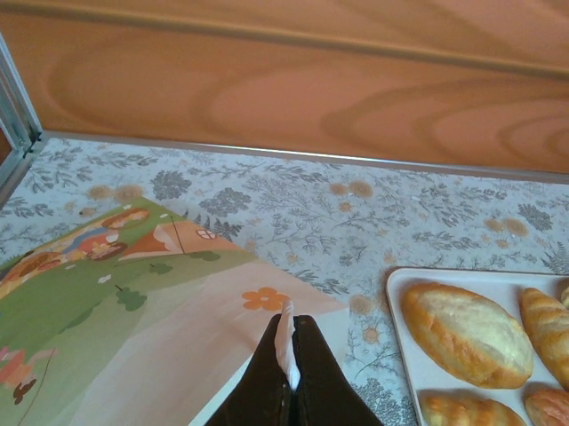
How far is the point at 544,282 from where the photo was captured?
0.49 metres

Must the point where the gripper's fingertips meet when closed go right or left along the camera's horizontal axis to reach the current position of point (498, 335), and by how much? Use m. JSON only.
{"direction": "right", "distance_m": 0.221}

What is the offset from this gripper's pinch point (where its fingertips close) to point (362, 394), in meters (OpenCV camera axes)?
(0.078, 0.157, 0.262)

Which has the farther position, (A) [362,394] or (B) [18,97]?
(B) [18,97]

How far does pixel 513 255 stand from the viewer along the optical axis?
52.0cm

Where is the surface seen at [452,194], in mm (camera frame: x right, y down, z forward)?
(289, -30, 594)

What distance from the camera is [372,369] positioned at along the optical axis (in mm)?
376

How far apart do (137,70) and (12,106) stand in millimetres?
198

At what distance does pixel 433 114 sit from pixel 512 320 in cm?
36.8

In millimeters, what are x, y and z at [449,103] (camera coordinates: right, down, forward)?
(280, -186, 587)

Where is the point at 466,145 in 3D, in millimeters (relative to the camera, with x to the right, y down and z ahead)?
(343, -125, 653)

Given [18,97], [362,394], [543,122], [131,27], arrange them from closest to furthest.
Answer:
[362,394], [131,27], [18,97], [543,122]

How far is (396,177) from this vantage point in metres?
0.61

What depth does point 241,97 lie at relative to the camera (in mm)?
559

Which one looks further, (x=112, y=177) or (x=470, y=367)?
(x=112, y=177)

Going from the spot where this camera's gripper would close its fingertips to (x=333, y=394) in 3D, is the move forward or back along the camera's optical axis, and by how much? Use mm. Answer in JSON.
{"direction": "back", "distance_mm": 40}

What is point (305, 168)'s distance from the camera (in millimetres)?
586

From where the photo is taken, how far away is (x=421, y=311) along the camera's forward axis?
0.39m

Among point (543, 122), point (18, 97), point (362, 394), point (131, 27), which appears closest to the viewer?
point (362, 394)

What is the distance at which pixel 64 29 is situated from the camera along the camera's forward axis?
1.543ft

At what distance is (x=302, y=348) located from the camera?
0.234 feet

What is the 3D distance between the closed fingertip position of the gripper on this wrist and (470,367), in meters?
0.35

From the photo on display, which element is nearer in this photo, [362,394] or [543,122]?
[362,394]

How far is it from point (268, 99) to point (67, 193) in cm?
32.9

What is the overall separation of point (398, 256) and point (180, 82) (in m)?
0.42

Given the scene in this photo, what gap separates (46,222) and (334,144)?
461mm

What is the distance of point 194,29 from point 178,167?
0.654ft
